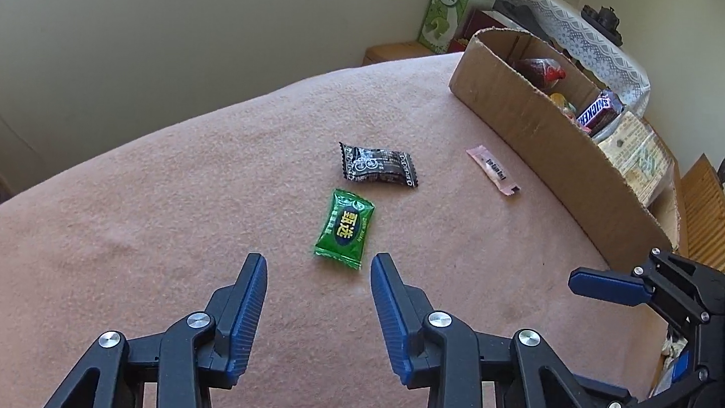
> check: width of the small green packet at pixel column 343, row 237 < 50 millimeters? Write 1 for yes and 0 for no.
1
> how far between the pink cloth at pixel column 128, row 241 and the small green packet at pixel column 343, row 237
~118 millimeters
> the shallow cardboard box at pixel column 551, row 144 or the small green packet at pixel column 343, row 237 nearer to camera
the small green packet
